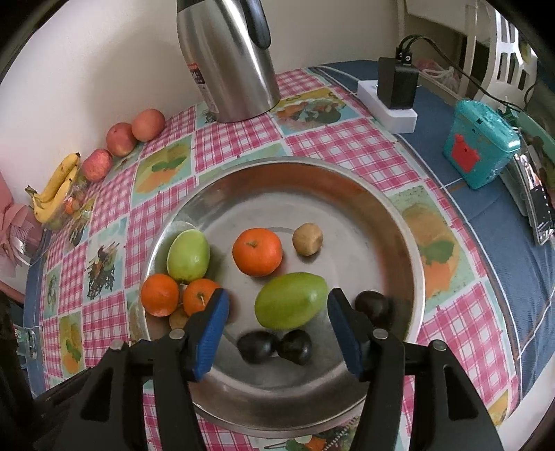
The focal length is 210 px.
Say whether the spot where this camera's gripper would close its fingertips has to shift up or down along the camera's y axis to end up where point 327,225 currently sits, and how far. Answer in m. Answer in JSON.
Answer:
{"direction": "up", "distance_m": 0.048}

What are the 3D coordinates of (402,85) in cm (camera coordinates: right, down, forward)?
(14.8, -18.0, 16.7)

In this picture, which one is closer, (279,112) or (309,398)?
(309,398)

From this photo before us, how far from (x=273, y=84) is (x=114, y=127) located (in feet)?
1.14

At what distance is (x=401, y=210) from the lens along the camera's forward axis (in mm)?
178

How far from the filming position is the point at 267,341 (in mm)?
138

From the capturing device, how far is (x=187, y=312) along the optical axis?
153 millimetres

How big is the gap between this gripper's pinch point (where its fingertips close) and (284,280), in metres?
0.02

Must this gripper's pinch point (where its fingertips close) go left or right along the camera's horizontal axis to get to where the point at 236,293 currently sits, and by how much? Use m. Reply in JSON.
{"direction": "left", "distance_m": 0.037}

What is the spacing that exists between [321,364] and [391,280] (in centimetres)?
8.3

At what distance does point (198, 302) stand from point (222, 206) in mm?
101

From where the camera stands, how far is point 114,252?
0.775 ft

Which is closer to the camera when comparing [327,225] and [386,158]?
[327,225]

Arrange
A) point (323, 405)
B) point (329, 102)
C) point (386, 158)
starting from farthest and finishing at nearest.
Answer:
point (329, 102)
point (386, 158)
point (323, 405)

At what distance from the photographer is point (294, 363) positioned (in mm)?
143

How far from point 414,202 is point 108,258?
1.278ft

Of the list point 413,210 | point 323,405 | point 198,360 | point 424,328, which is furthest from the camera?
point 413,210

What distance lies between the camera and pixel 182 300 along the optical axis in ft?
0.51

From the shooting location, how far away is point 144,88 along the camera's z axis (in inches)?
11.73

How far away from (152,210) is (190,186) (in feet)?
0.21

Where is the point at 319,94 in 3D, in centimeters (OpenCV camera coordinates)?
(7.2, -23.9, 28.8)

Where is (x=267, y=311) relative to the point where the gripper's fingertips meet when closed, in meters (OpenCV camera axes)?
(-0.008, 0.013, 0.008)

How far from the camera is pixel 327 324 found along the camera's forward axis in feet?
0.50

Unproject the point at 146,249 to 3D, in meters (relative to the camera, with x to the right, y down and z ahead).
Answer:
(-0.157, 0.013, 0.222)

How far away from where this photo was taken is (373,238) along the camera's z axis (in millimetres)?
161

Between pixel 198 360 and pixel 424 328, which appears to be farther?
pixel 424 328

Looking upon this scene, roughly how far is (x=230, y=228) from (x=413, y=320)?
6.99 inches
